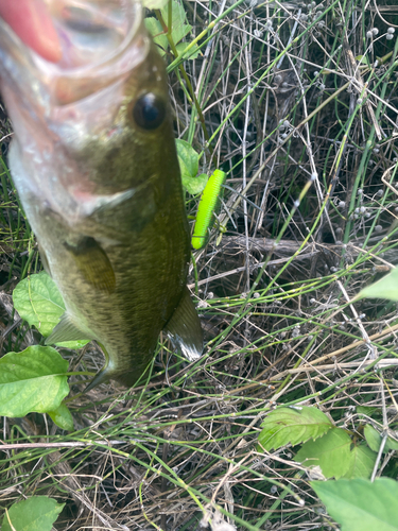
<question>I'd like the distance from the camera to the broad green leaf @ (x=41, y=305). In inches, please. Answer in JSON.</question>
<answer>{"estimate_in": 15.7}</answer>
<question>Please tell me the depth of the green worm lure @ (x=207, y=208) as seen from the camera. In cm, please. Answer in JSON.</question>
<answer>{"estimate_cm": 38.5}</answer>
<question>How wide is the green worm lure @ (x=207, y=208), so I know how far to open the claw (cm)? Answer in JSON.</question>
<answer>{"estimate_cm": 1.4}</answer>
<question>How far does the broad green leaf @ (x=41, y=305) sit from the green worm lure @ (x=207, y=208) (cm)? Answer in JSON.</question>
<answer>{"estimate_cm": 16.1}</answer>
